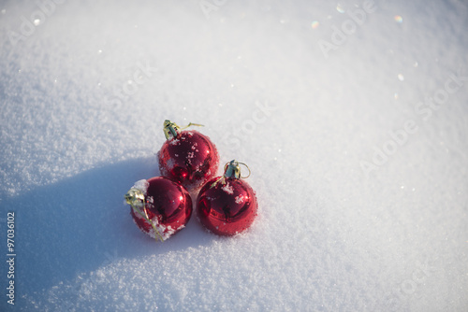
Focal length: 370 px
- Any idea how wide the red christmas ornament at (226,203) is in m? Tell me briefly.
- Somewhere near 0.049 metres.
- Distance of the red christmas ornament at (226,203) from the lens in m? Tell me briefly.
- Depth: 0.300 metres.
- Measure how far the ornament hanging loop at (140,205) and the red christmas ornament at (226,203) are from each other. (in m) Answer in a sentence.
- They're about 0.068 metres apart.
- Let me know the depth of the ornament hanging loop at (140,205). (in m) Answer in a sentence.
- It's about 0.289 metres away.
